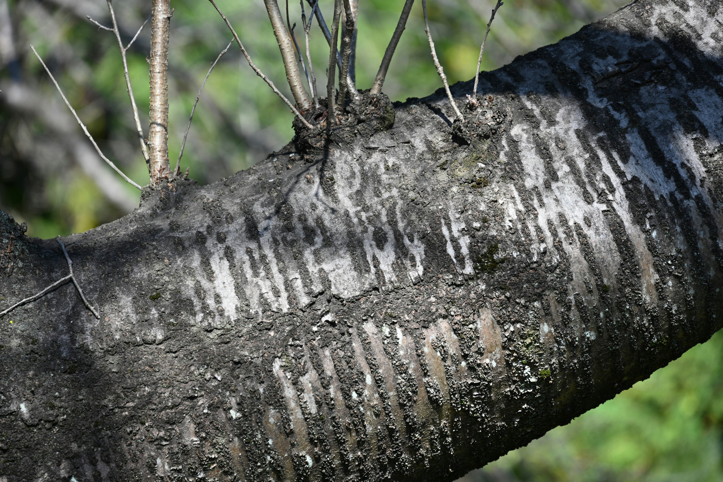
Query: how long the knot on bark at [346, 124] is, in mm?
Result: 100mm
